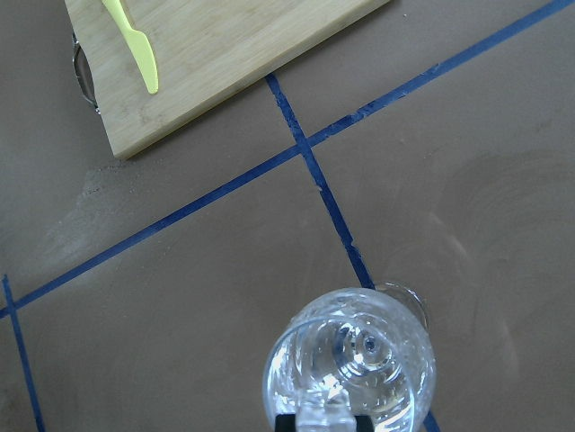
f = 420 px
Given 0.14 m, is point (535, 262) nearer the camera than that?
A) Yes
B) No
Answer: B) No
Is the camera more than 0.2 m away from point (489, 312)?
A) No
B) Yes
Answer: B) Yes
which is nearer, point (249, 83) or point (560, 183)
A) point (560, 183)
B) point (249, 83)
Answer: A) point (560, 183)
From this vantage point, how far off is point (448, 90)?
A) 0.359 m
B) 0.637 m
C) 1.997 m
D) 1.128 m
Answer: A) 0.359 m
Tell me the distance from the viewpoint to point (480, 377).
A) 0.329 m
B) 0.594 m
Answer: A) 0.329 m
